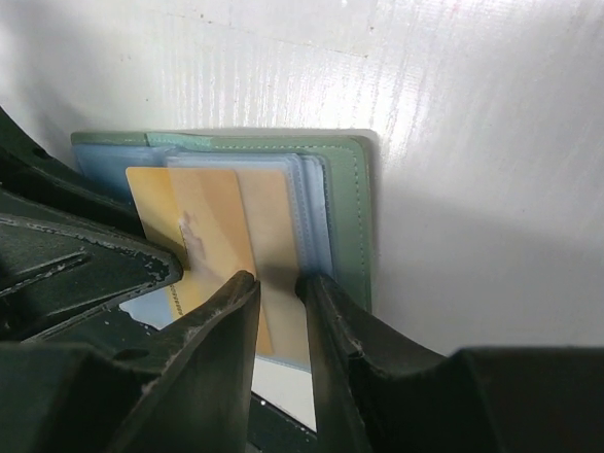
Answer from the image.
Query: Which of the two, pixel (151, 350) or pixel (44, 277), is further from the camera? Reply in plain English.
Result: That's pixel (44, 277).
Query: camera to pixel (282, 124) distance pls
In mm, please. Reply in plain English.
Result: Roughly 139 mm from the viewpoint.
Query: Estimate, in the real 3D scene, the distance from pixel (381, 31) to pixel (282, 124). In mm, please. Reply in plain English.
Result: It comes to 44 mm.
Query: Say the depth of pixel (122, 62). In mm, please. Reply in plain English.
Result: Its depth is about 166 mm.
